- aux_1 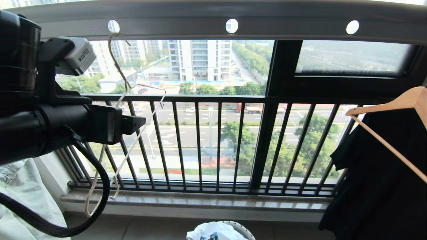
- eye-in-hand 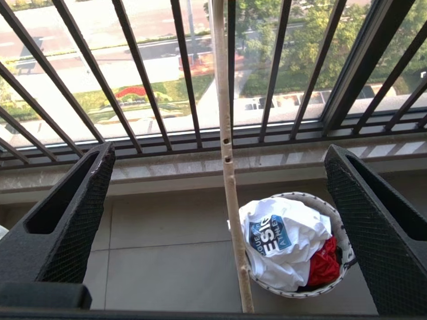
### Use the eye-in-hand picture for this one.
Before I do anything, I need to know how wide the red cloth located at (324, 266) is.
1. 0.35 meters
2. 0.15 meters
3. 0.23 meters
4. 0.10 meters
4

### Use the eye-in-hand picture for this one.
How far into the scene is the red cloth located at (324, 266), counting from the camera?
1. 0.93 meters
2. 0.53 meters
1

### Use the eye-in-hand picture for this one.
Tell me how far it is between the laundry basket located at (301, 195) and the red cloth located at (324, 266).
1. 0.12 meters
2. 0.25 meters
2

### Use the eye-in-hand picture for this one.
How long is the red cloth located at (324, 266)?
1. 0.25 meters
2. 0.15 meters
2

